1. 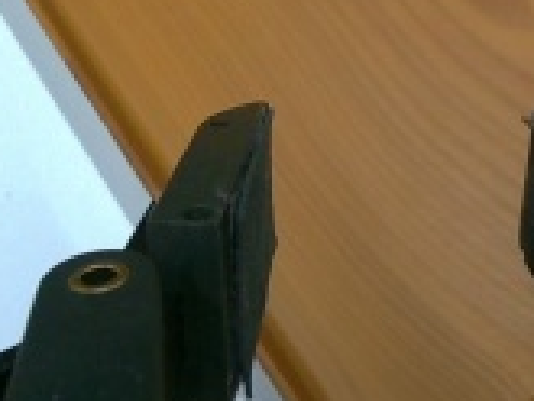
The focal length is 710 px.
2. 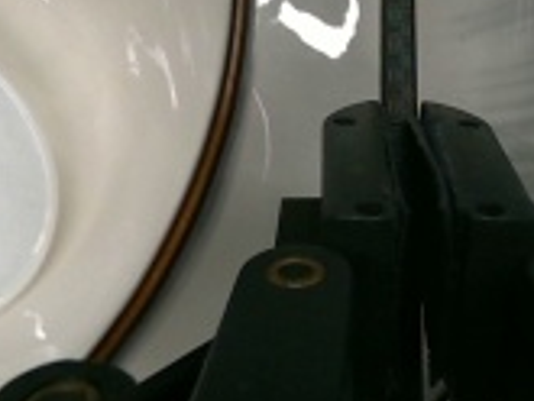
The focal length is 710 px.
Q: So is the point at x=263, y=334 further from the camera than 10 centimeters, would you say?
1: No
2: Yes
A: 1
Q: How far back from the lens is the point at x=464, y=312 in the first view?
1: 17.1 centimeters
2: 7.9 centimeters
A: 1
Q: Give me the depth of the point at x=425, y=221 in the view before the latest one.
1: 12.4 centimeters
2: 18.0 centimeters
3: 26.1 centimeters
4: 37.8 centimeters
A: 2
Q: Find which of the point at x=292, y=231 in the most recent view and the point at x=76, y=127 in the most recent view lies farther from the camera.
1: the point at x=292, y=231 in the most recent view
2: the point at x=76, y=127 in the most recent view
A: 2
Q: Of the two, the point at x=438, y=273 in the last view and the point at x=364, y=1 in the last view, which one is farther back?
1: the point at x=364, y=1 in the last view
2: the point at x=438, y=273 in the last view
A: 1
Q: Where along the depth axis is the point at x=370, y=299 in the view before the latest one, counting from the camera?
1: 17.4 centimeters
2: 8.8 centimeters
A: 1
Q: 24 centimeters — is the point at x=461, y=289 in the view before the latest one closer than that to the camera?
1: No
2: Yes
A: 2
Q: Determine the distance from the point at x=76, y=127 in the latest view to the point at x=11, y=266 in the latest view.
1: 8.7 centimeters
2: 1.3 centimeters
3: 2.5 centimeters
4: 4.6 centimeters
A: 3
